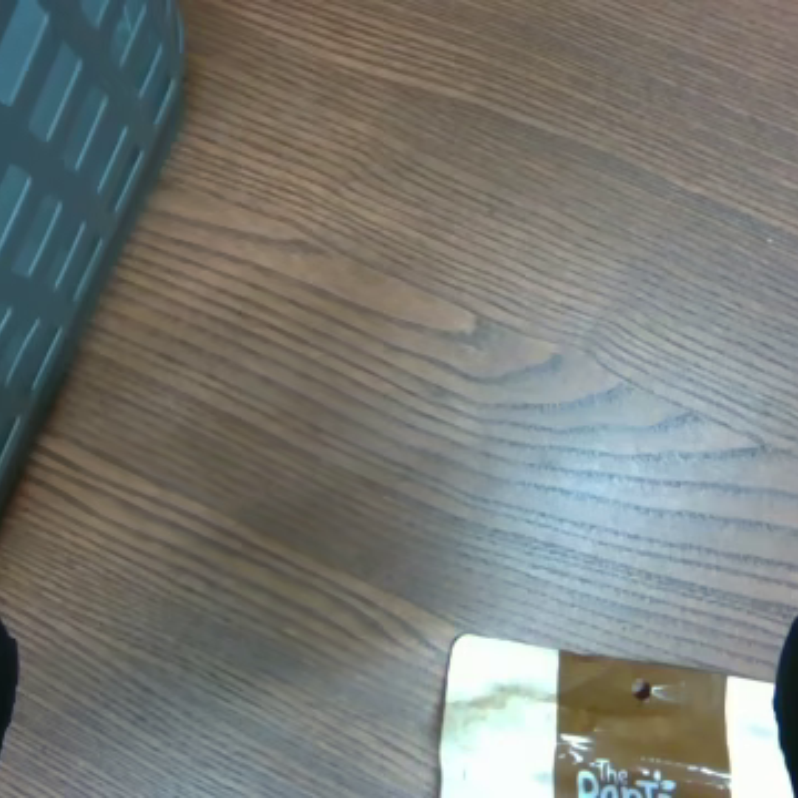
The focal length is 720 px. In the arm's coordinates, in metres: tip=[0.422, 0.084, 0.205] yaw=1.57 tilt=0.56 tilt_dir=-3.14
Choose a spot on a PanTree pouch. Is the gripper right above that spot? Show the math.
PanTree pouch: pixel (568, 723)
Where the gripper would land: (385, 532)
Gap right in the image: about 0.072 m
Gap up in the image: about -0.072 m
Image right, in the arm's axes = (cos(yaw), sin(yaw)) = (cos(1.57), sin(1.57)) = (0.001, 1.000)
Image up, in the arm's axes = (-sin(yaw), cos(yaw)) = (-1.000, 0.001)
Move = gap right * image right + gap up * image up = 0.072 * (0.001, 1.000) + (-0.072) * (-1.000, 0.001) = (0.072, 0.072) m
New position = tip + move = (0.422, 0.084) + (0.072, 0.072) = (0.494, 0.156) m
Length of the move = sqrt(0.072^2 + 0.072^2) = 0.102 m
Lined up (within 0.02 m)? 0.102 >= 0.02, so no
